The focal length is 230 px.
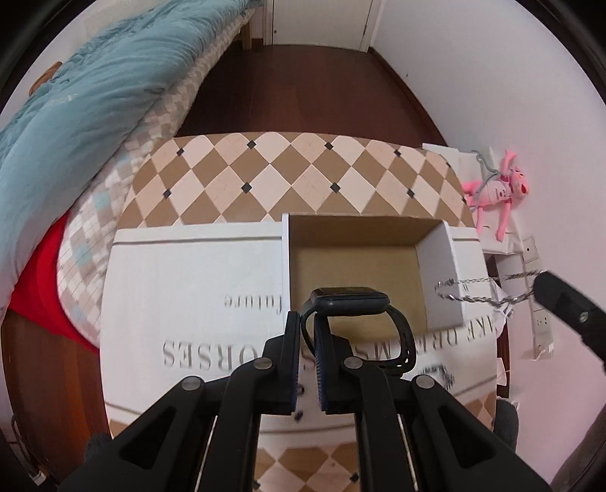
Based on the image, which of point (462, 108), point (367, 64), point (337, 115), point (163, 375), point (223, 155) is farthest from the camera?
point (367, 64)

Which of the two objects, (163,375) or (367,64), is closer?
(163,375)

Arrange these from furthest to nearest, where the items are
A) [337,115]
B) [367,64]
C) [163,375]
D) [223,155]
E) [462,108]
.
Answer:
1. [367,64]
2. [337,115]
3. [462,108]
4. [223,155]
5. [163,375]

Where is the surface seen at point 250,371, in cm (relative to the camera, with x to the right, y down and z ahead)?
(-2.0, 4.2, 7.6)

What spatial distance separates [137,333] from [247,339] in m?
0.145

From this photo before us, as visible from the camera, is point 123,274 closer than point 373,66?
Yes

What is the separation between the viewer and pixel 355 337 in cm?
24.5

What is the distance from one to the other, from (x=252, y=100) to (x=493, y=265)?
1413 millimetres

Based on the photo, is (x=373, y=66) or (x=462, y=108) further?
(x=373, y=66)

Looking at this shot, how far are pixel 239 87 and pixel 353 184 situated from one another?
127.0 cm

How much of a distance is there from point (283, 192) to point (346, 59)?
1868mm

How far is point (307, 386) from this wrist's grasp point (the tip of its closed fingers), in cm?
14.0

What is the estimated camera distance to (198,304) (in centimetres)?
24.3

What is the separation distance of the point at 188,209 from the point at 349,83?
4.781 ft

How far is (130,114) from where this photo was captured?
259 mm

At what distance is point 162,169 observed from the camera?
0.300 m

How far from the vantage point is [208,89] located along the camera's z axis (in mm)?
1052

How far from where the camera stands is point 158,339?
8.75 inches

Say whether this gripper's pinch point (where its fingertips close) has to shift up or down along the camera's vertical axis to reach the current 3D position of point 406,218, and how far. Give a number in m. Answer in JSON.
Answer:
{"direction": "up", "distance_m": 0.075}

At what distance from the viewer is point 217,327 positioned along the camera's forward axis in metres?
0.236

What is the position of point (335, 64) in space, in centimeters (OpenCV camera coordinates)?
(22.5, -143.9, 127.7)

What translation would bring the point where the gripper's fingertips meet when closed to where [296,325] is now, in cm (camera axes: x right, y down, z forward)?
(-0.4, 0.0, -1.4)

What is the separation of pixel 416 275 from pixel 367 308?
0.635 feet

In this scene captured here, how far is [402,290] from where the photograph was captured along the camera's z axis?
0.878 ft

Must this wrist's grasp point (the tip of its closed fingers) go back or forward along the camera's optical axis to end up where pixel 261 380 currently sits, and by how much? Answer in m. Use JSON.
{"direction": "back", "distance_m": 0.056}

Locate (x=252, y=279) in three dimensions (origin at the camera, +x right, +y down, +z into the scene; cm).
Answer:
(-5.9, 2.5, 25.9)

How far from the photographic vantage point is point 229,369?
0.727 feet
